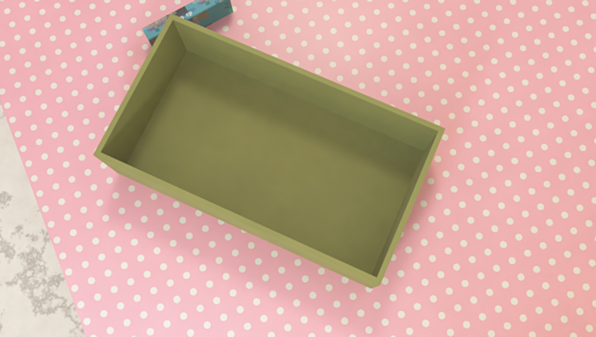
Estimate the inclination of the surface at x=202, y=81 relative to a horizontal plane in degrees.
0
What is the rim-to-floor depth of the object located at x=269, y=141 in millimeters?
65
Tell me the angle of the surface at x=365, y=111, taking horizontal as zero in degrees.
90
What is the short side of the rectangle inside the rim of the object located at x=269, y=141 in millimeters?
133
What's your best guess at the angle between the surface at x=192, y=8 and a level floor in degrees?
0
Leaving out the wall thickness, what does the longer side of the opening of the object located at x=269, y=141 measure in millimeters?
252
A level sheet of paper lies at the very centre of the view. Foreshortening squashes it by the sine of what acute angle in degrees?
77
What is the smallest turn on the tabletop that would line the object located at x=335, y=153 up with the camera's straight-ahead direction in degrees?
62
